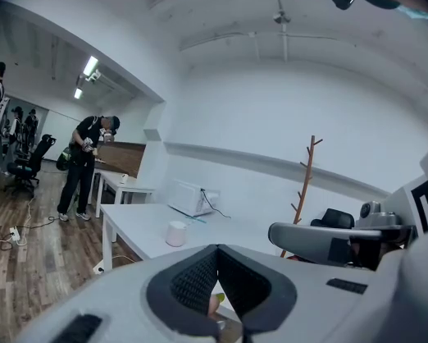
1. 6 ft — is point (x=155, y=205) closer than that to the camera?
Yes
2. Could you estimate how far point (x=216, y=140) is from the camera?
4.9 ft
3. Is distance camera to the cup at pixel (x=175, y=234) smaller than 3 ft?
Yes
